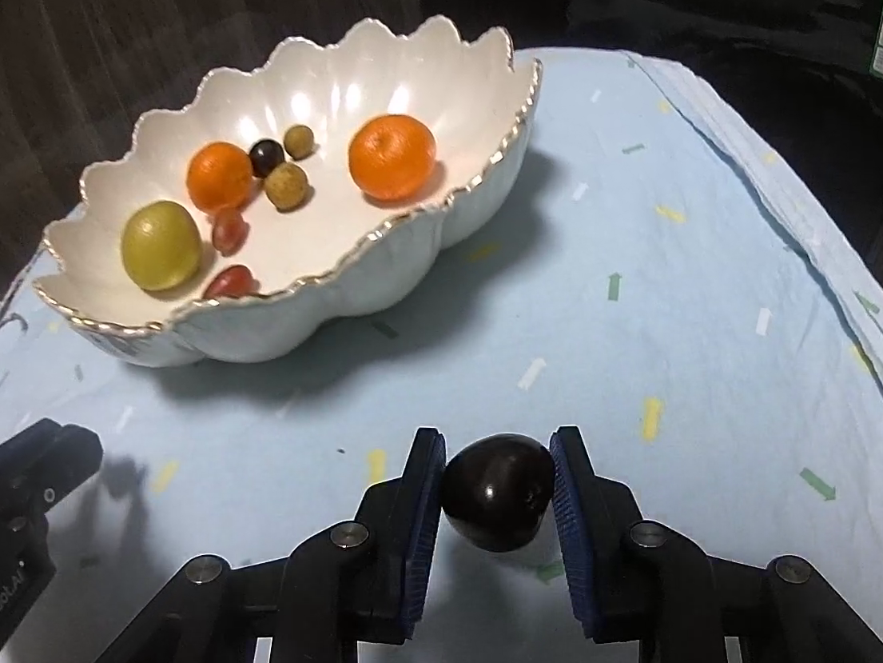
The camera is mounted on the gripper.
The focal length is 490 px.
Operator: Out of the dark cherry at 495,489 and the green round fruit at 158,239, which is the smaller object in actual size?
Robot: the dark cherry
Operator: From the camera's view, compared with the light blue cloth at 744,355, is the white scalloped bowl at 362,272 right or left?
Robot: left
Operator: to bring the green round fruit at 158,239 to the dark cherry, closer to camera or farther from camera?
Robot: closer
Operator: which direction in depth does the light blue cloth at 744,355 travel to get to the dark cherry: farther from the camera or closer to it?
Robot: closer
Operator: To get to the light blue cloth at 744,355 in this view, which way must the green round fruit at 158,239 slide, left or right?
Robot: right
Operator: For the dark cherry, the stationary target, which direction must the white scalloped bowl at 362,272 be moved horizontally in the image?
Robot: right
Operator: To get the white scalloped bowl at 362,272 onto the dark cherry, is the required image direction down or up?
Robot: down
